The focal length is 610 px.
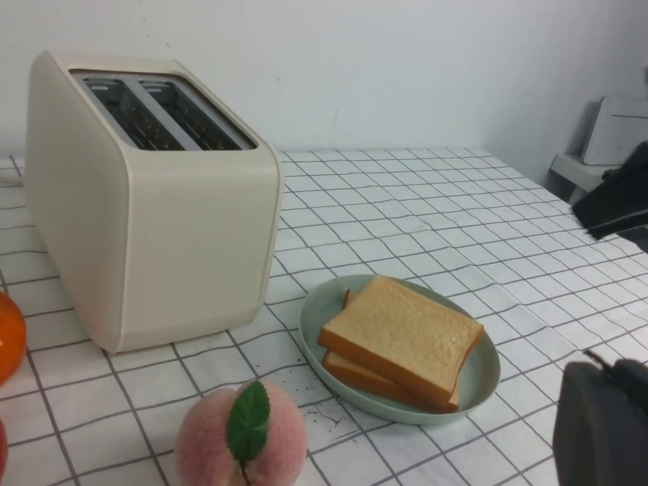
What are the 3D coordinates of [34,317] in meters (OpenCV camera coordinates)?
(-0.221, 0.057, 0.486)

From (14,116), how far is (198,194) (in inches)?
15.48

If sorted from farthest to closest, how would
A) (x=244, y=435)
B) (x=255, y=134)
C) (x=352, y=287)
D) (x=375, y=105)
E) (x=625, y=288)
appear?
(x=375, y=105)
(x=625, y=288)
(x=352, y=287)
(x=255, y=134)
(x=244, y=435)

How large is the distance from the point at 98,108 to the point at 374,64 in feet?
1.78

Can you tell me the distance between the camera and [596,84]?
120.7 centimetres

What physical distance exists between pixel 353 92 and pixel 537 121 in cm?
46.2

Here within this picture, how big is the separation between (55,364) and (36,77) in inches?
8.94

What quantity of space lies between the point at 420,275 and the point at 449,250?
0.291 ft

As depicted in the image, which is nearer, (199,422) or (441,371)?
(199,422)

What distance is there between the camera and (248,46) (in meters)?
0.78

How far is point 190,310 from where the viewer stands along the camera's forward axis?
17.80 inches

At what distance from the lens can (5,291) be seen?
0.50 metres

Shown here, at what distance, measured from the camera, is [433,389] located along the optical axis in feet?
1.53

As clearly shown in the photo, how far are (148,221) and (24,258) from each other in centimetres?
20.6

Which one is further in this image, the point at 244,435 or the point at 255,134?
the point at 255,134

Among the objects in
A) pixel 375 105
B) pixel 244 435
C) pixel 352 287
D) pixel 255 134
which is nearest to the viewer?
pixel 244 435

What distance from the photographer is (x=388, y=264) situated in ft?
2.24

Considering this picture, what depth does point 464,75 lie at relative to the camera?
1.00 m

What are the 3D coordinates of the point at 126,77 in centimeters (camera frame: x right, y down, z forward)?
(-16.0, -13.5, 51.3)

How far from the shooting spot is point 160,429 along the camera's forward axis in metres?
0.42

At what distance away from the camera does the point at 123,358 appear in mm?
470

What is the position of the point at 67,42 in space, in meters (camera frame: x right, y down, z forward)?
(-0.272, -0.214, 0.678)

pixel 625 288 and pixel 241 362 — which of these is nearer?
pixel 241 362
